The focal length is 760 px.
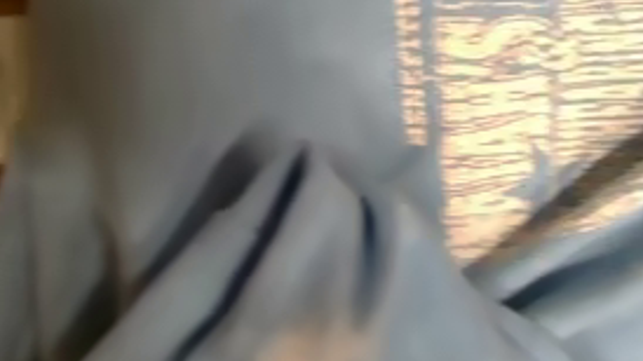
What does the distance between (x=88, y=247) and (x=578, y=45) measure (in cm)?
10.1

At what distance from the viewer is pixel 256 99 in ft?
0.465

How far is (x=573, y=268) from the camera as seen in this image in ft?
0.528

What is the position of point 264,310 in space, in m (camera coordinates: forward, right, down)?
(0.140, -0.011, 0.024)

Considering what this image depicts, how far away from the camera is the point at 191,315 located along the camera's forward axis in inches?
5.55

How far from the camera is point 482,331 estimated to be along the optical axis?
0.494 ft

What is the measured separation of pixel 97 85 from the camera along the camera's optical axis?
13.6cm

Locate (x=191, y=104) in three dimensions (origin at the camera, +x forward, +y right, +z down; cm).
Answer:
(13.9, -2.4, -1.4)

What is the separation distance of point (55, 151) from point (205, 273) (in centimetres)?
3.6

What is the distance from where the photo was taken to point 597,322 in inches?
6.46

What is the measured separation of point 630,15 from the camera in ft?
0.502

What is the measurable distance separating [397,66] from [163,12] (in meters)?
0.044

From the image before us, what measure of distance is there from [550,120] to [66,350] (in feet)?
0.344

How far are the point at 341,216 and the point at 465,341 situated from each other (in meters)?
0.034

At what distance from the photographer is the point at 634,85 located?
0.156 meters

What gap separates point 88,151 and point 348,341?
0.060 m

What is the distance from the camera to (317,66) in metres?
0.143

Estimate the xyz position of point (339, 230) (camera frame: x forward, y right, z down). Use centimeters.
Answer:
(14.3, 0.3, 1.0)
